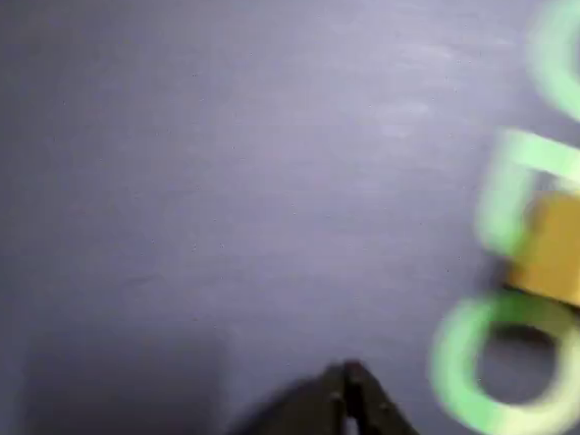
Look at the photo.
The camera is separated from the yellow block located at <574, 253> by 8.1 cm.
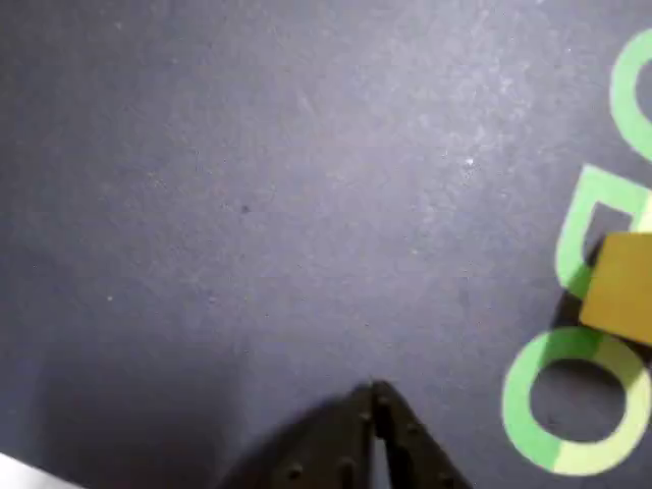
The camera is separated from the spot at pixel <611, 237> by 9.7 cm.
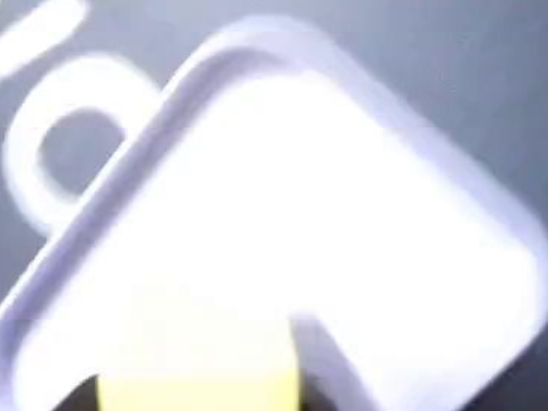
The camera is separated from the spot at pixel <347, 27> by 11.6 cm.
